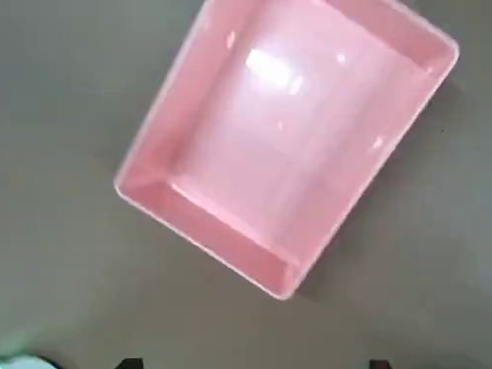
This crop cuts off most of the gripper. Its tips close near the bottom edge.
the pink box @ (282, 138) offset from gripper (L/R): right: 0.7 cm
measured depth of the pink box: 49.5 cm
